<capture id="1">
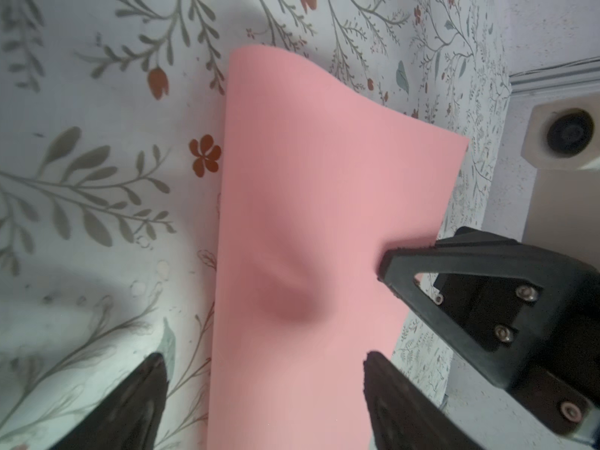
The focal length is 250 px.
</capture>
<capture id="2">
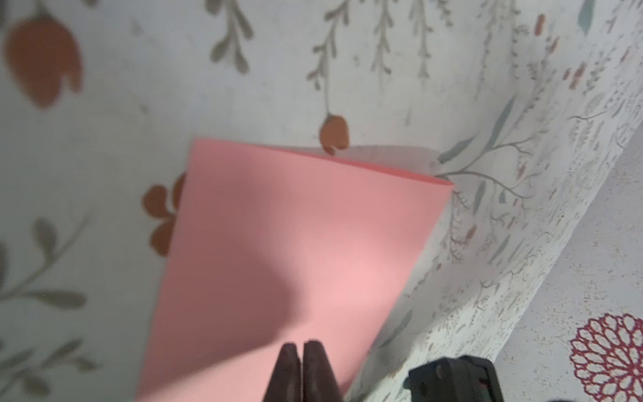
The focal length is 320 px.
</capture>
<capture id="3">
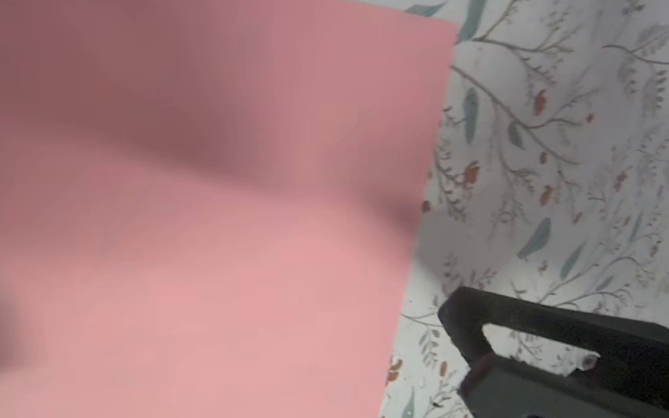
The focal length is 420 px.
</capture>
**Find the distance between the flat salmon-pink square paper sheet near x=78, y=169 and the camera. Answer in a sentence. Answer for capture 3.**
It's 93 millimeters away.

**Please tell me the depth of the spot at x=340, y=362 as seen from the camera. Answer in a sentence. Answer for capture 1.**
I'd say 146 millimeters.

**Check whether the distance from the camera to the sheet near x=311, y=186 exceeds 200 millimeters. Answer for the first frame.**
no

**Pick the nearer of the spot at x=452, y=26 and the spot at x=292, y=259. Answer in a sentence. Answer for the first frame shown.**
The spot at x=292, y=259 is nearer the lens.

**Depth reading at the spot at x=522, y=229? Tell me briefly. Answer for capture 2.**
Roughly 285 millimeters from the viewpoint.

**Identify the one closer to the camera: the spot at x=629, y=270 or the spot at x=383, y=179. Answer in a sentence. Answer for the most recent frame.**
The closer one is the spot at x=383, y=179.

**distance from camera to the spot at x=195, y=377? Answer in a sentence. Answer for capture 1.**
The camera is 124 millimeters from the spot at x=195, y=377.

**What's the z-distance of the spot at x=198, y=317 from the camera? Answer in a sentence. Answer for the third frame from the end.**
It's about 120 millimeters away.

